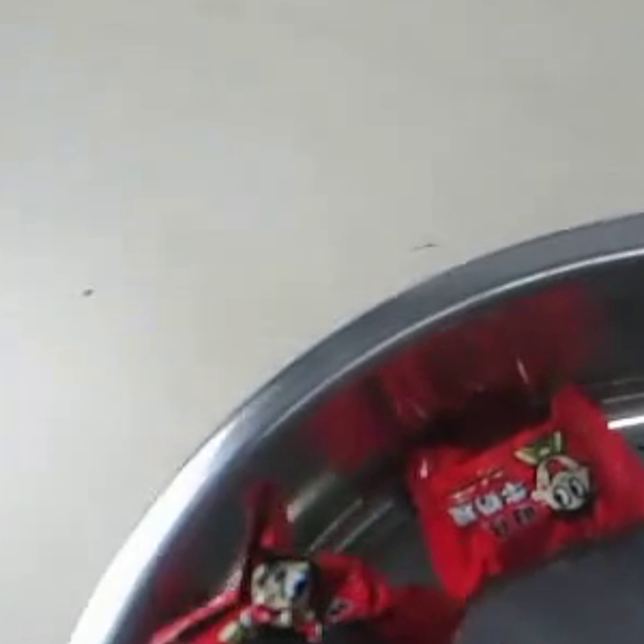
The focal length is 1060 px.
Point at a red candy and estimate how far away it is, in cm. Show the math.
Position in the image: (507, 503)
Opposite edges: (424, 532), (627, 445)
Size in pixels = sqrt((627 - 424)^2 + (532 - 445)^2) = 221 px
Real size: about 4.1 cm
Distance = focal length * real size / size in pixels = 1060 * 4.1 / 221 = 19.7 cm
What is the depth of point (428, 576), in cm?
20.1
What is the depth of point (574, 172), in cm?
22.5
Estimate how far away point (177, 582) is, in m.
0.183
